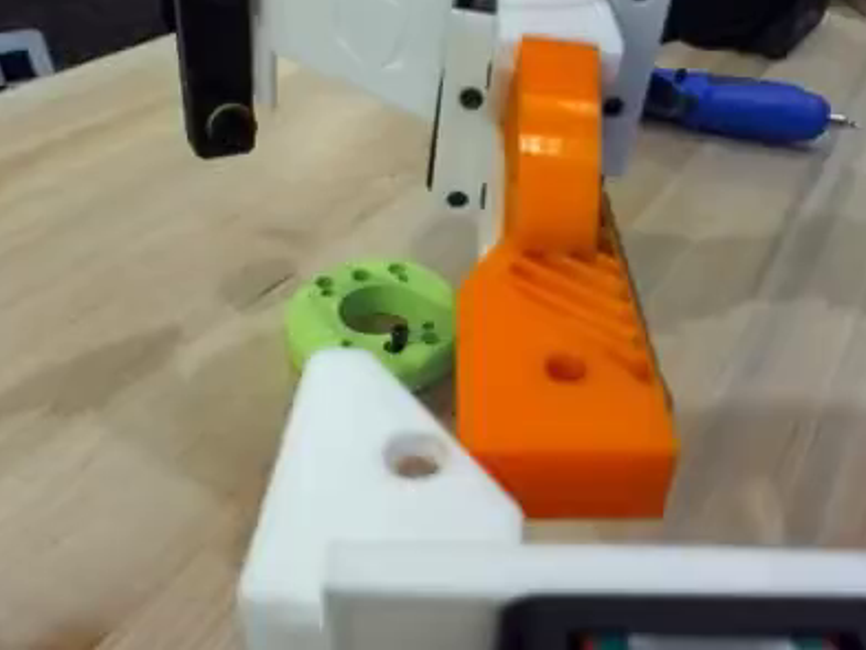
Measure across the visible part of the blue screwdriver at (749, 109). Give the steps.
Real span ≈ 4.3 cm
Opposite edges: (746, 137), (754, 80)
Apparent span = sqrt((754 - 746)^2 + (137 - 80)^2) = 58 px
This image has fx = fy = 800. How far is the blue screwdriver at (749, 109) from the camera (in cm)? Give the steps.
Depth = focal length * real span / apparent span = 800 * 4.3 / 58 = 59.3 cm
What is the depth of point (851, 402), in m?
0.408
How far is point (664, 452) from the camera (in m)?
0.134
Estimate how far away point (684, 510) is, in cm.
34.6
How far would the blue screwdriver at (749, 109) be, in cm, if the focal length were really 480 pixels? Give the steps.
Depth = focal length * real span / apparent span = 480 * 4.3 / 58 = 35.6 cm
